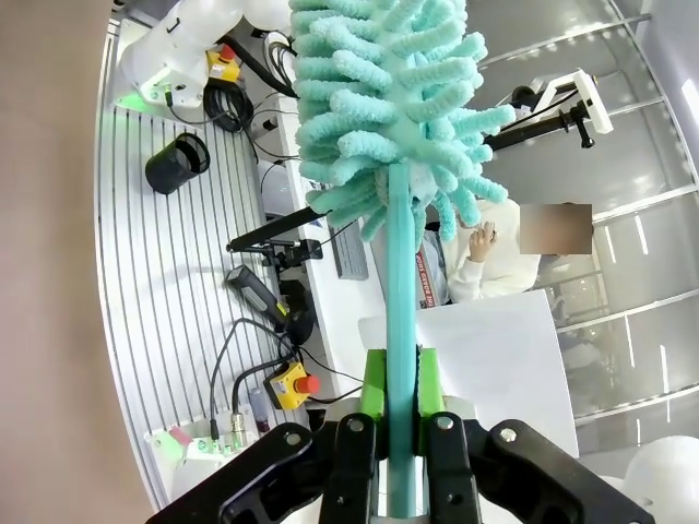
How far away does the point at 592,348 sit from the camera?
7.081 feet

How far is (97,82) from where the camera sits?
44.3 centimetres

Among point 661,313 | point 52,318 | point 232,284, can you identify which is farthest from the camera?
point 661,313

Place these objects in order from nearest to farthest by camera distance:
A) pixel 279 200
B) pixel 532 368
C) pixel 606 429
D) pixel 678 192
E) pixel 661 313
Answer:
pixel 532 368 → pixel 279 200 → pixel 678 192 → pixel 661 313 → pixel 606 429

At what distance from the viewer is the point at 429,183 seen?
0.148 m

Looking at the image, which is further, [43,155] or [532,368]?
[532,368]

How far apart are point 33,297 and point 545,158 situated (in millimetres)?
2414

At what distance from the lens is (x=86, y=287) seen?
1.272ft

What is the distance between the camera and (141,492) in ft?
1.204

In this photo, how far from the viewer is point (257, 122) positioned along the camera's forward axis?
37.68 inches

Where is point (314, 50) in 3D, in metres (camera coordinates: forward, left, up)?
(0.144, 0.015, 0.088)

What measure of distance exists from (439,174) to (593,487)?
11.7 centimetres

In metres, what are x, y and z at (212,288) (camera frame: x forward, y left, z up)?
(0.738, 0.267, -0.041)

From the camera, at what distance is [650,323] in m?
1.946

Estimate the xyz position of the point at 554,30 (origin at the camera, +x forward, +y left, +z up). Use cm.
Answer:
(193.1, -127.3, 148.4)

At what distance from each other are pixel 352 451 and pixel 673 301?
265.9cm

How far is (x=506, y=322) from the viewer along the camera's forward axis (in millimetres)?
638

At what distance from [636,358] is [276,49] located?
8.399 feet

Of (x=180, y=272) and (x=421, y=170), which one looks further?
(x=180, y=272)

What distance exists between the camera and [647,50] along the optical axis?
162.8 centimetres

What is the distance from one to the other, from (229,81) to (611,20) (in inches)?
93.52

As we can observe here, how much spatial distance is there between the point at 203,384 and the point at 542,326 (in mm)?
599

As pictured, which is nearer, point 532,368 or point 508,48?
point 532,368
